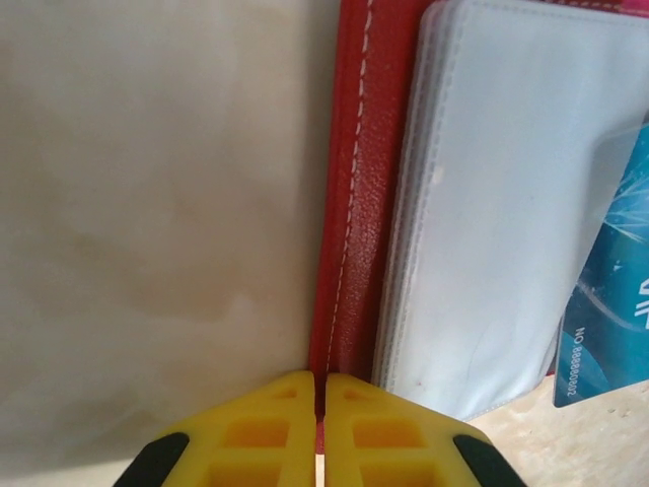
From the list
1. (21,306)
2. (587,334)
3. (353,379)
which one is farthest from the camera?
(587,334)

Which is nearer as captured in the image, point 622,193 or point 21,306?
point 21,306

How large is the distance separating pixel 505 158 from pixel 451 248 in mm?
20

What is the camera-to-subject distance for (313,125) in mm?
66

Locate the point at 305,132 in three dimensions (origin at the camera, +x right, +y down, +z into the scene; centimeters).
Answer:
(-0.2, -1.9, 6.6)

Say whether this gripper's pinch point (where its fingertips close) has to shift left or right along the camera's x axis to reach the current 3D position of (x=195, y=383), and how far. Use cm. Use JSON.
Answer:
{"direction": "left", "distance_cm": 2.6}

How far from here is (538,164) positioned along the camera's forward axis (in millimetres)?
82

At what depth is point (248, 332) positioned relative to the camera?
8.0 centimetres

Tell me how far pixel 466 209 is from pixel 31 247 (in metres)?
0.076

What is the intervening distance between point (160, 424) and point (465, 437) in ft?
0.196

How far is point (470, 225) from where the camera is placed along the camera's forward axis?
0.081 metres

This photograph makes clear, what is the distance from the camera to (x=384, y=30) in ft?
0.207

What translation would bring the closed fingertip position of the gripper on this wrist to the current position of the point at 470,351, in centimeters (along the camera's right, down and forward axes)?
(3.6, -0.9, 0.3)

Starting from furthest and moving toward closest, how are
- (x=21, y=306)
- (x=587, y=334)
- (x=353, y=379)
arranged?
(x=587, y=334) → (x=353, y=379) → (x=21, y=306)

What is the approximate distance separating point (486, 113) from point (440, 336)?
0.048 m

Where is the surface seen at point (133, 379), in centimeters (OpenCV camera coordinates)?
(-3.5, 2.5, 7.5)

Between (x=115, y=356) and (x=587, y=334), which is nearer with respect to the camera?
(x=115, y=356)

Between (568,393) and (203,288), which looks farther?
(568,393)

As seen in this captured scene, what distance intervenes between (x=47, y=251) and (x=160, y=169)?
21mm

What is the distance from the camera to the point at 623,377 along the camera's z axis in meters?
0.120

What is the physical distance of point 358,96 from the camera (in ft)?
0.219

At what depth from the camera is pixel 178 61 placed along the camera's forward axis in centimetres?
5.5

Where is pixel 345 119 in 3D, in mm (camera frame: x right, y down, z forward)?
(5, -21, 67)

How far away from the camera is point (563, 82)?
0.076 m

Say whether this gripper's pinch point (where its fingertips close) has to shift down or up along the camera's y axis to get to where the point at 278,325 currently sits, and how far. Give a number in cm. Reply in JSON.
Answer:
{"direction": "up", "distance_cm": 1.8}

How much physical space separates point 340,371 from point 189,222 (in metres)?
0.049

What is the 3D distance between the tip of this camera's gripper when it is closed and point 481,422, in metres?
0.070
